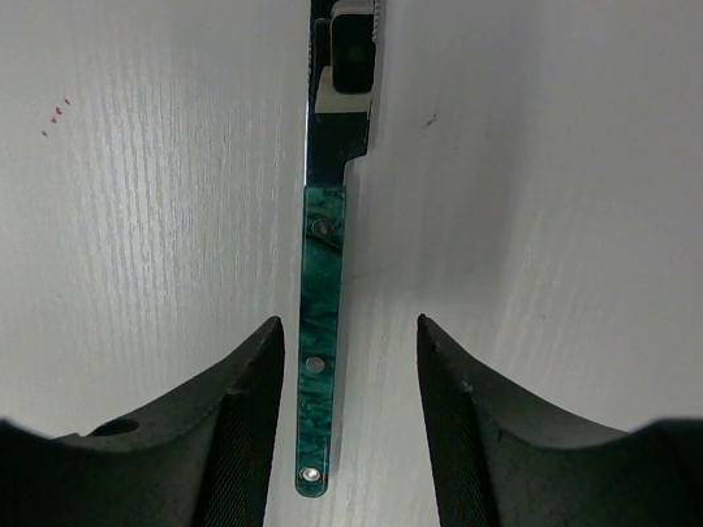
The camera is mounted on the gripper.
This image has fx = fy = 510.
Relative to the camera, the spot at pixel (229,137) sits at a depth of 14 cm.
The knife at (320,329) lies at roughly 16 cm from the camera.
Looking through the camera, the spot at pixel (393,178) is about 15 cm away.
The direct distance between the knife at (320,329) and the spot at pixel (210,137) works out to 7 cm.
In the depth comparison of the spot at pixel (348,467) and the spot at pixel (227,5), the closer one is the spot at pixel (227,5).
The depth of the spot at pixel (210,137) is 14 cm.
